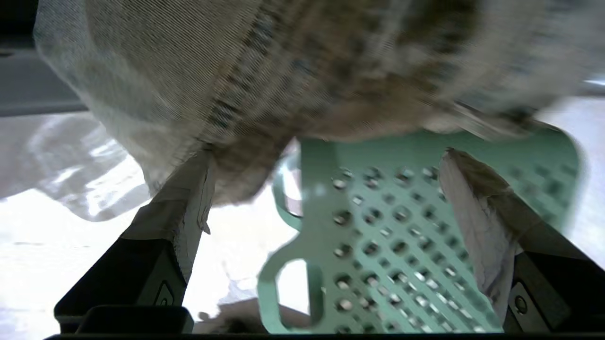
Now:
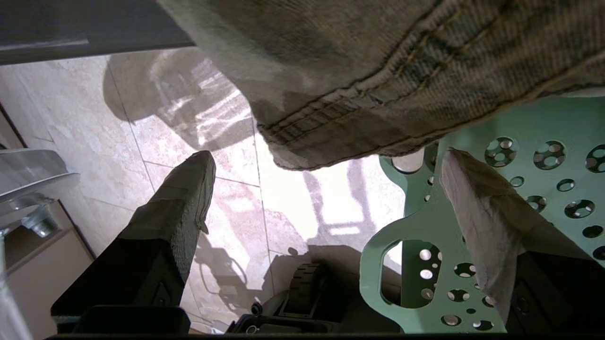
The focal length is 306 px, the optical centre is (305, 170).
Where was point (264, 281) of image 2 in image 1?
out of view
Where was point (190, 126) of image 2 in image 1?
[79, 196]
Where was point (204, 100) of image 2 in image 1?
[96, 168]
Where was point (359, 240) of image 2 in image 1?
hidden
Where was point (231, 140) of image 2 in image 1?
[128, 206]
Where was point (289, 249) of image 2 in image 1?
[200, 314]
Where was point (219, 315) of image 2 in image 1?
out of view
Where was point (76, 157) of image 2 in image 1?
out of view
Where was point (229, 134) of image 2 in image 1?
[126, 200]
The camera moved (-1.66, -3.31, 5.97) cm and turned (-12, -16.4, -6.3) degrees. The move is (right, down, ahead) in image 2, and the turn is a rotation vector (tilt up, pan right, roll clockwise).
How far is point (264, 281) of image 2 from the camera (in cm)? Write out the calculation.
Match in image 1: out of view, so can't triangulate
Depth by eye ≈ 88.3 cm
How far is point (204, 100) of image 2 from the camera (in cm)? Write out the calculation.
Match in image 1: (96, 168)
Lens distortion: small
Without the rotation = (96, 168) rotated by (12, 16.4, 6.3) degrees = (207, 91)
Disparity in y = 91 - 100 = -9 px, too small to triangulate
Depth by eye ≈ 61.1 cm
